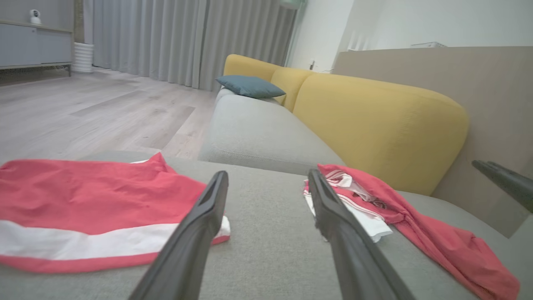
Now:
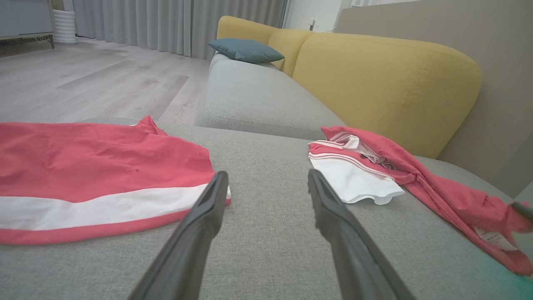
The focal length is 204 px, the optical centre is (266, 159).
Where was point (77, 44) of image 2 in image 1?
[93, 73]
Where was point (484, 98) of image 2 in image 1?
[472, 138]
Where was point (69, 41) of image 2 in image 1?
[85, 70]
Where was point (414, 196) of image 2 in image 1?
[403, 235]
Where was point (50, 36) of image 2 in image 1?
[68, 66]
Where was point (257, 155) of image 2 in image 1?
[256, 192]
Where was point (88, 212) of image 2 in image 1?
[103, 244]
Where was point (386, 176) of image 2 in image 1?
[376, 216]
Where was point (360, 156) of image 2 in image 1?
[353, 194]
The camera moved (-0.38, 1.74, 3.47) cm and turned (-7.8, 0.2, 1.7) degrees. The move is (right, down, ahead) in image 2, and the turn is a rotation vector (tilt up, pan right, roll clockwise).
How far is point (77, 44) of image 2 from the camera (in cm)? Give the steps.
In image 1: (93, 73)
Lens distortion: too large to triangulate
Depth by eye ~ 243.9 cm
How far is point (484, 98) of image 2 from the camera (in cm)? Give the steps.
In image 1: (472, 138)
Lens distortion: too large to triangulate
Depth by eye ~ 66.1 cm
